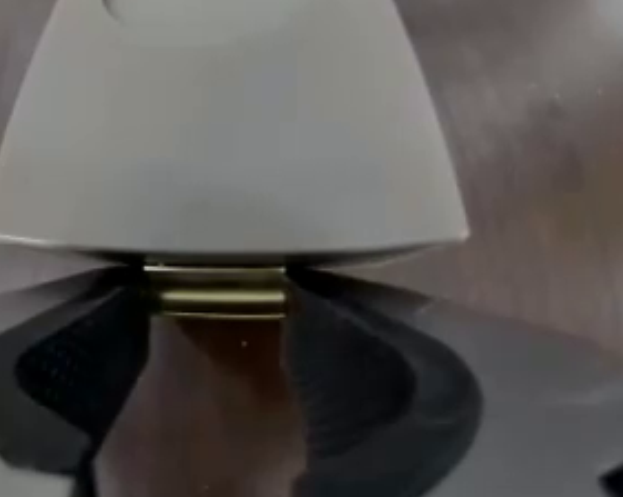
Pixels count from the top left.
In terms of depth, which comes first from the camera: the surface at (x=251, y=364) or the box @ (x=220, y=76)? Between the box @ (x=220, y=76) and the surface at (x=251, y=364), the nearer to the camera turns out to be the box @ (x=220, y=76).
What distance separates the box @ (x=220, y=76) from the small brass handle @ (x=216, y=293)? Measured in 3D, the distance from the box @ (x=220, y=76) to the small brass handle @ (x=216, y=293) is 6.4 cm.
Depth check: is the small brass handle @ (x=216, y=293) in front of the surface at (x=227, y=14) from the camera's point of view? True or false? False
what is distance between the surface at (x=240, y=214) and the surface at (x=251, y=364) The real-world distance between the surface at (x=240, y=214) and the surface at (x=251, y=364) is approximately 7.7 cm.
Distance of the surface at (x=87, y=285) relative to the surface at (x=167, y=209)? Measured point to point, the surface at (x=167, y=209) and the surface at (x=87, y=285) are 2.9 cm apart.
